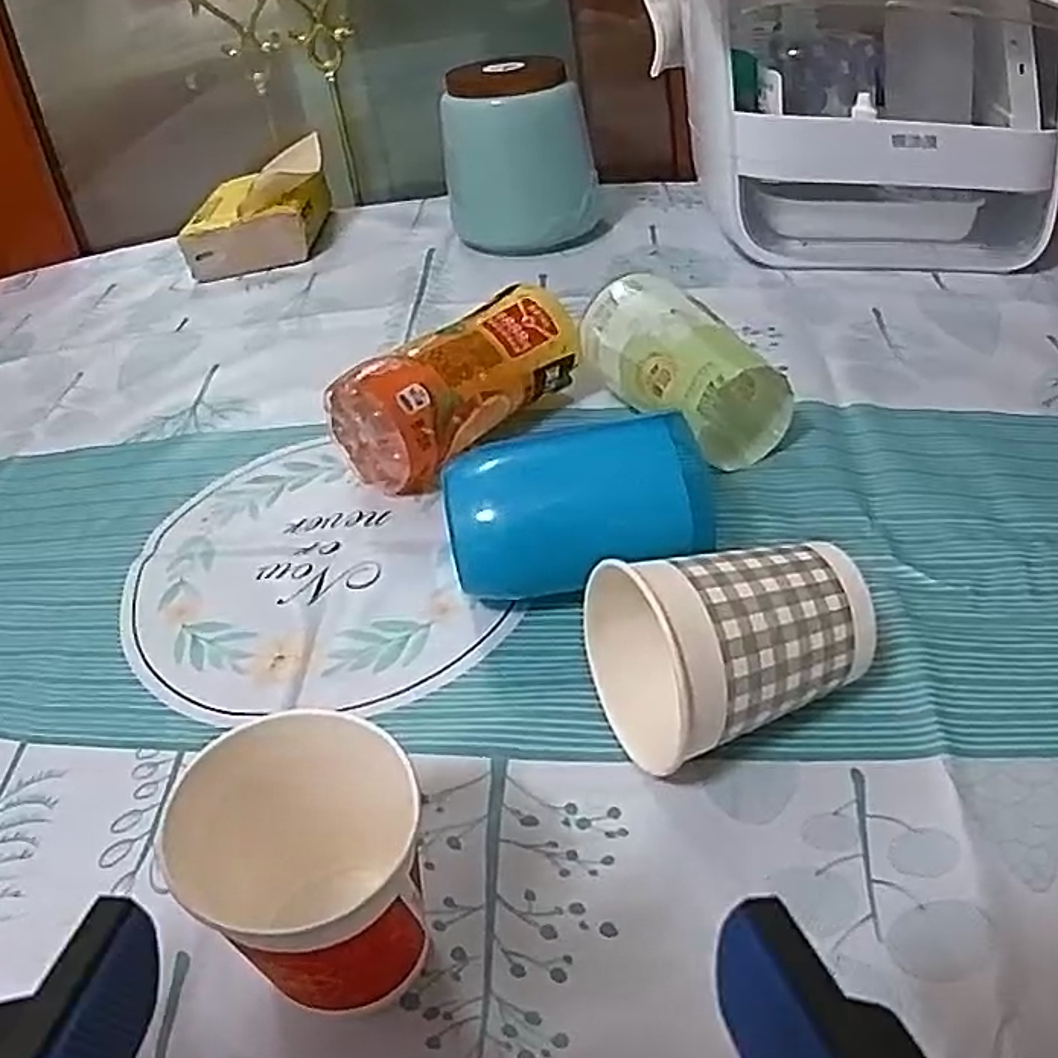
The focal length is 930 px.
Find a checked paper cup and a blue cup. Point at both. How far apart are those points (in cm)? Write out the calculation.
Checked paper cup: pixel (701, 647), depth ≈ 27.1 cm
Blue cup: pixel (573, 497), depth ≈ 34.5 cm
Difference across the image ≈ 6.4 cm
Depth difference = 34.5 − 27.1 = 7.4 cm
Total distance = √(difference across the image² + depth difference²) = √(6.4² + 7.4²) = 9.8 cm
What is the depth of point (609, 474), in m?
0.344
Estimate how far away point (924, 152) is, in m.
0.458
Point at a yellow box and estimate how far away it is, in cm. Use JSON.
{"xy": [261, 221], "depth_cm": 65.8}
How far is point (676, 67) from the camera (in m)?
0.645
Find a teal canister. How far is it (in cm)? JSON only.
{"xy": [513, 117], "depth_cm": 55.0}
